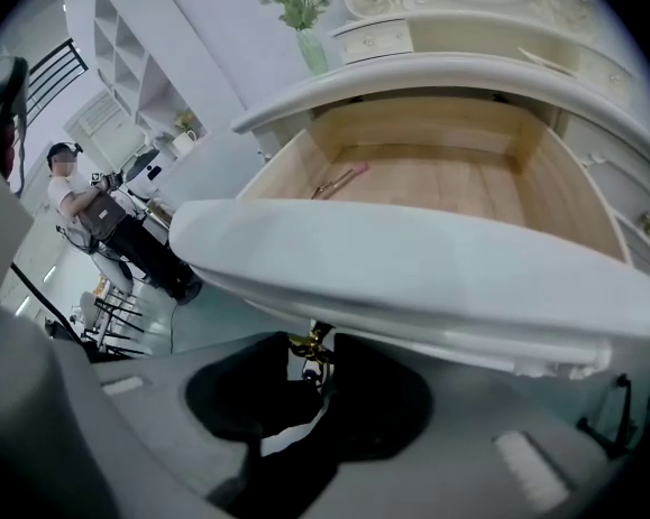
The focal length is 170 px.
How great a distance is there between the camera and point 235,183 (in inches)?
30.85

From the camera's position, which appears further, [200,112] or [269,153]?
[200,112]

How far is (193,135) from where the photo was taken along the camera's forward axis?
1.941 feet

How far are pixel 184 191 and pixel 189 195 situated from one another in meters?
0.03

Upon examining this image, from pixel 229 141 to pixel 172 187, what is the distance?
368mm

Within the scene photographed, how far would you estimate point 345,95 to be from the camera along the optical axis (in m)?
0.14

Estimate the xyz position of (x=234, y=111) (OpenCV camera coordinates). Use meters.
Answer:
(-0.451, -0.748, 0.607)

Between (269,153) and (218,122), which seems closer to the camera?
(269,153)

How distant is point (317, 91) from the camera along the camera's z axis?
0.464ft

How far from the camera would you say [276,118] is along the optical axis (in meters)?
0.21

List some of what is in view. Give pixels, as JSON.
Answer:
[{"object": "small brass drawer handle", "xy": [309, 349]}]

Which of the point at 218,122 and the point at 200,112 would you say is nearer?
the point at 200,112

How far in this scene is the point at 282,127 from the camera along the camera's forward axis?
0.842 feet

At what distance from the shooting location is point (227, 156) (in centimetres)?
68.9

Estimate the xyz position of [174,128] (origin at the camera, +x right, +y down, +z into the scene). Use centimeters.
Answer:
(-109.0, -95.3, 75.6)

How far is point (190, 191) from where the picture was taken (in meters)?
0.60

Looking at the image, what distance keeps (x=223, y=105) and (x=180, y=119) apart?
59.5 centimetres

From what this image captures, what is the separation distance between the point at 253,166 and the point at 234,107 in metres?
0.34
